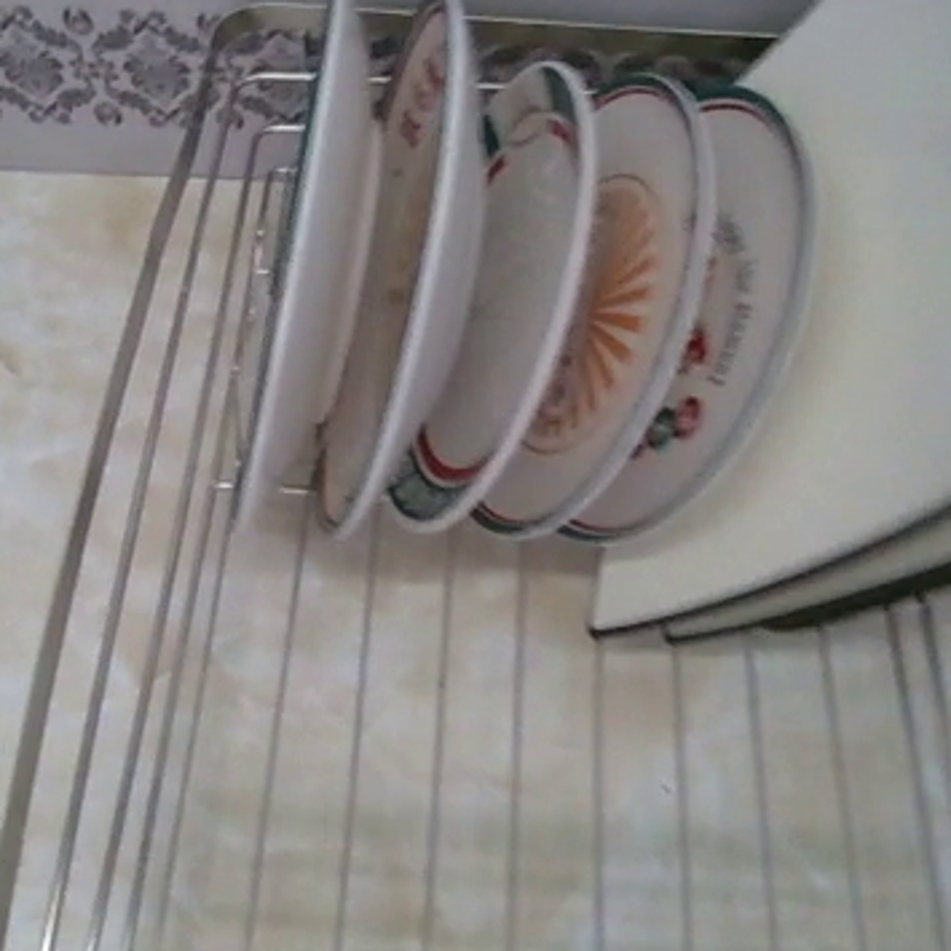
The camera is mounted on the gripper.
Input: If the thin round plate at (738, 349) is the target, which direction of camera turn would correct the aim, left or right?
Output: right
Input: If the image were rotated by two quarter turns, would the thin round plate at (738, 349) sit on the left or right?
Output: left
